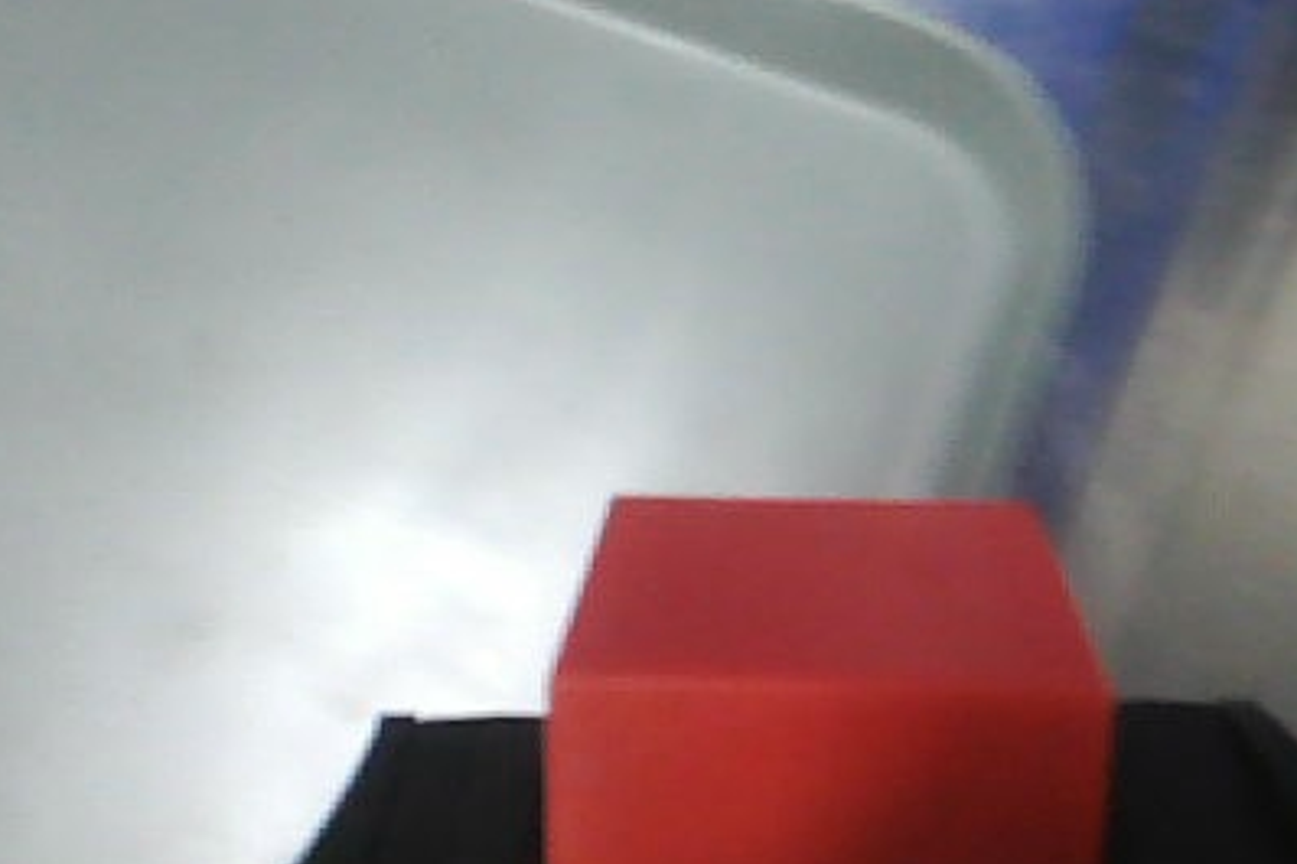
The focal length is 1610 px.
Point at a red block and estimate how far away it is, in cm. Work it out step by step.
Location: (832, 725)
Edge pixels: (548, 828), (1098, 834)
Apparent size = √((1098 - 548)² + (834 - 828)²) = 550 px
True size ≈ 3.4 cm
Depth = focal length × true size / apparent size = 1610 × 3.4 / 550 = 10.0 cm
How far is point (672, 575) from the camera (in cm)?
11.2
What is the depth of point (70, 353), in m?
0.232
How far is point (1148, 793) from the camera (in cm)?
10.6
